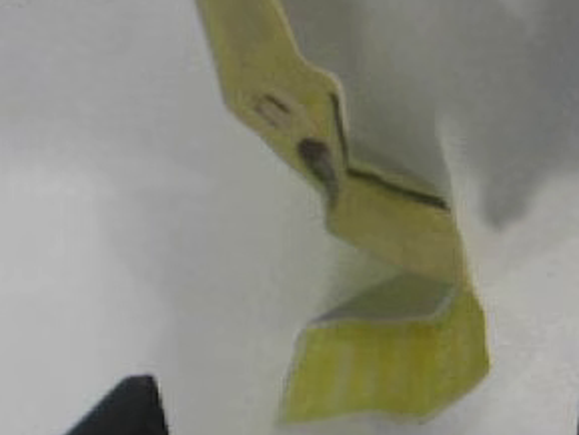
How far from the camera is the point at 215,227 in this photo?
169 mm

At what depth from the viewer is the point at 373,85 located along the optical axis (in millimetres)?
159

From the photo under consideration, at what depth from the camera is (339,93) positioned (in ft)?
0.525

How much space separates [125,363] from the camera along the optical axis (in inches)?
7.01

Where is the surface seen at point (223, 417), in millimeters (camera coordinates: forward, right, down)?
(178, -12, 36)

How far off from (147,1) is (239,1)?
0.050 feet

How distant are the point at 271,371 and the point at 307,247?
0.024m

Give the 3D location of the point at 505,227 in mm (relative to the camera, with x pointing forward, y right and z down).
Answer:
(161, 36, 2)

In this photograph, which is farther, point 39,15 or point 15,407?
point 15,407

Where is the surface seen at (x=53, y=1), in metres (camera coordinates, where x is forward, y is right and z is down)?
(0.162, -0.038, -0.035)

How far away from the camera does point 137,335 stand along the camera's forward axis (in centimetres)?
17.6

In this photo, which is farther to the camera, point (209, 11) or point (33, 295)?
point (33, 295)

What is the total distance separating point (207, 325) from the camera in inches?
6.85

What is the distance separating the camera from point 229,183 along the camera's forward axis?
16.6 cm

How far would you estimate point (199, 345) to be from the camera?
0.575 ft

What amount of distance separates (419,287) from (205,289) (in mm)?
37

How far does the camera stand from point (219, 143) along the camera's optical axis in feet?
0.540

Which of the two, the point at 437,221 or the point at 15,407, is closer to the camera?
the point at 437,221

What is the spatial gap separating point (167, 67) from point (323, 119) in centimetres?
2.9
